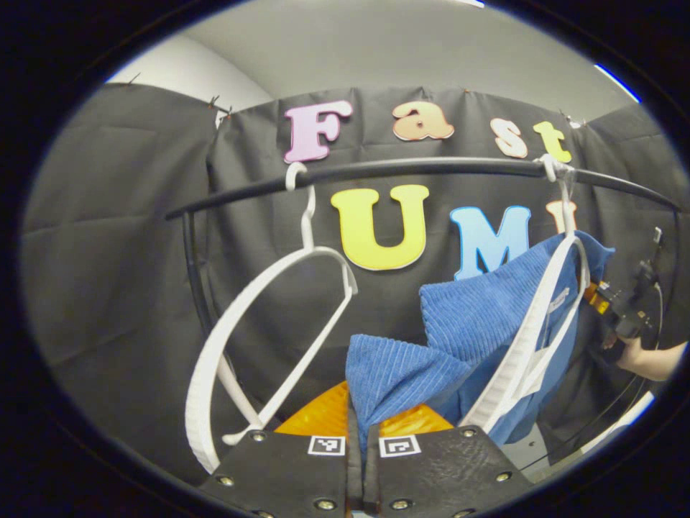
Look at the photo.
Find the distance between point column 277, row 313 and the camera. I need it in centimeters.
Depth: 76.9 centimeters.

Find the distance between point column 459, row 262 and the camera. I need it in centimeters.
Depth: 75.1 centimeters.

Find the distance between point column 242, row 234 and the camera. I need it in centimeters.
Depth: 81.7 centimeters.

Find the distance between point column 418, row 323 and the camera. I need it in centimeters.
Depth: 74.1 centimeters.

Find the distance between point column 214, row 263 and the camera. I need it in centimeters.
Depth: 82.4 centimeters.

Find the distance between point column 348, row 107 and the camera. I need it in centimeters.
Depth: 77.7 centimeters.

